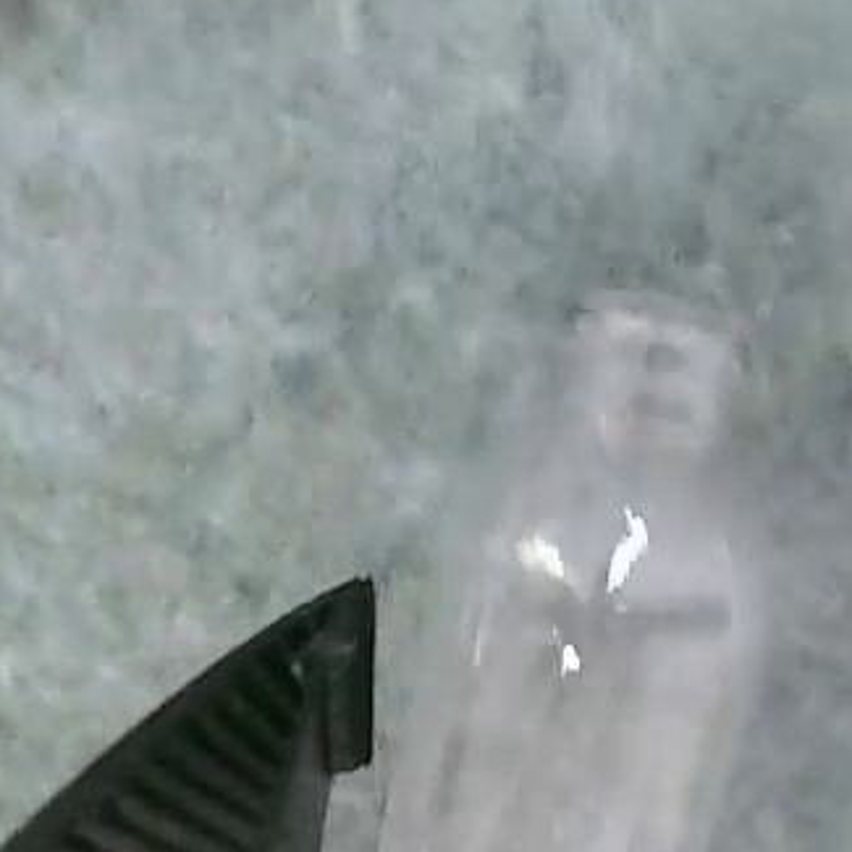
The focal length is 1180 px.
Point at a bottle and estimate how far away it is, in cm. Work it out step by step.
Pixel: (580, 698)
Opposite edges: (424, 655), (735, 742)
Size in pixels = √((735 − 424)² + (742 − 655)²) = 323 px
Actual size ≈ 4.9 cm
Distance = focal length × actual size ÷ size in pixels = 1180 × 4.9 ÷ 323 = 17.9 cm
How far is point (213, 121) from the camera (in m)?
0.15
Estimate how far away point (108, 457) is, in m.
0.16
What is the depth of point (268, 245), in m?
0.15
